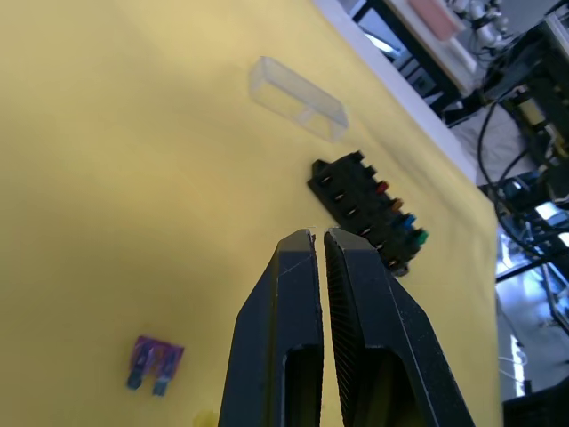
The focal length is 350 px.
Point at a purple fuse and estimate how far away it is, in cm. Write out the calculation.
Pixel: (156, 362)
Opposite edges: (130, 360), (174, 372)
Size in the image = √((174 - 130)² + (372 - 360)²) = 46 px
Real size ≈ 1.7 cm
Distance = focal length × real size / size in the image = 350 × 1.7 / 46 = 12.9 cm
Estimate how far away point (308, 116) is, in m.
0.303
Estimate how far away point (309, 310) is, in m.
0.063
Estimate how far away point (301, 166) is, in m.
0.280
